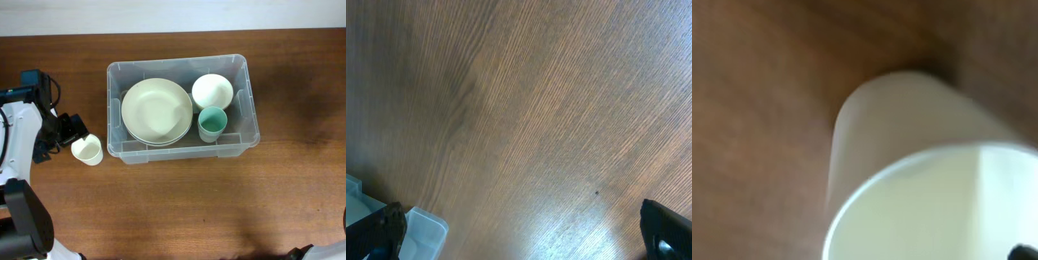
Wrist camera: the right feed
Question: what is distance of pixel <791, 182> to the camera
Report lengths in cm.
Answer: 20.3

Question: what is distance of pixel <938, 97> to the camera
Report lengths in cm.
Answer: 15.9

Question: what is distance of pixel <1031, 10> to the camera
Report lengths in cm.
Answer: 18.0

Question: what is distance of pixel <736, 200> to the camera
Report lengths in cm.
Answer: 20.3

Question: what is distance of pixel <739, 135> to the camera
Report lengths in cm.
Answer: 18.8

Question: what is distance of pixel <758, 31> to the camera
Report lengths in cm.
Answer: 16.8

